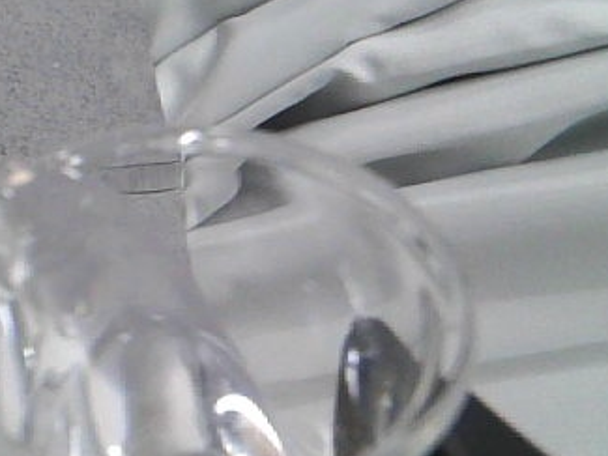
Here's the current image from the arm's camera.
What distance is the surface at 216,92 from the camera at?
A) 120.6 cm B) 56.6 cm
B)
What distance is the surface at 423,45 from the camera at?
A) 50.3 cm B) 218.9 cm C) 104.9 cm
A)
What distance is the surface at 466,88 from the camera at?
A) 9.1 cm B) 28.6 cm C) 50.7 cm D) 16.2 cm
C)
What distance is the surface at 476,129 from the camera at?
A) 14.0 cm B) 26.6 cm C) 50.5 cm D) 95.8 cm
C)
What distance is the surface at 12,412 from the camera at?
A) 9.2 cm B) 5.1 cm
A)
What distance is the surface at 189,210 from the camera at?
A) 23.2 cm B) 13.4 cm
B)
